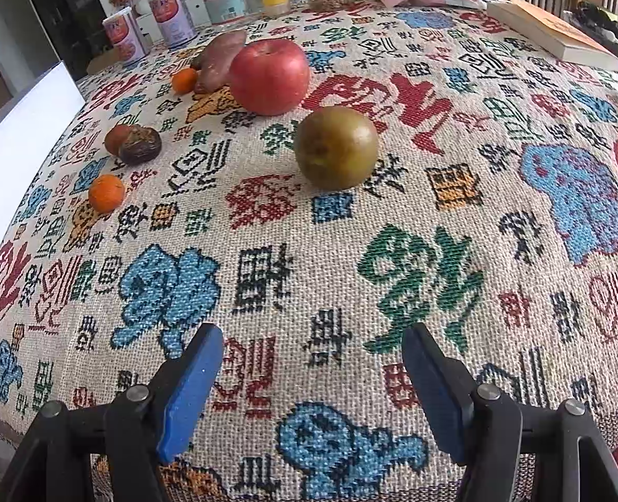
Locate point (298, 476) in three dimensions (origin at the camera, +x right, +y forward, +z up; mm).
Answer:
(-4, 107, -91)

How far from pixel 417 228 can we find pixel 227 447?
0.141m

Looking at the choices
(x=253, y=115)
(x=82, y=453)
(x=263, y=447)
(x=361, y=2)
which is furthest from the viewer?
(x=361, y=2)

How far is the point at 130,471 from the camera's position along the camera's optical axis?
0.149ft

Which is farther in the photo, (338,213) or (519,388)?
(338,213)

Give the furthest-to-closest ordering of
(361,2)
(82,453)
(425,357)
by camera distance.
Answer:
1. (361,2)
2. (425,357)
3. (82,453)

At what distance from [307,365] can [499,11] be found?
0.562 m

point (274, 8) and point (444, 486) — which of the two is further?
point (274, 8)

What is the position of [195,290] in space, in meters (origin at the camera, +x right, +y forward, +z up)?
(-0.061, 0.166, -0.021)

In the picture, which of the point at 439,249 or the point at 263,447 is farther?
the point at 439,249

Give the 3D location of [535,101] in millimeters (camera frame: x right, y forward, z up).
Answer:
(203, 211, 133)

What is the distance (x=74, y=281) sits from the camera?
188mm

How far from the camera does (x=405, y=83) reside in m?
0.248

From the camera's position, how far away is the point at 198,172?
0.224 metres

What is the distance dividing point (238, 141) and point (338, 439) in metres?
0.213

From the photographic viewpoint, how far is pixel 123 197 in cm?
22.1

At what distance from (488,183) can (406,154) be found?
56 mm

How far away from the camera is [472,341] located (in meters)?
0.124

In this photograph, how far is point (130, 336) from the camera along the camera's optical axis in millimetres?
155

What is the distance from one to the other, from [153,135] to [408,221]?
0.223 m

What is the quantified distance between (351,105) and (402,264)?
0.149 meters

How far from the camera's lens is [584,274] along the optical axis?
0.126 metres

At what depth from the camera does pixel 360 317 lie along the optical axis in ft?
0.465
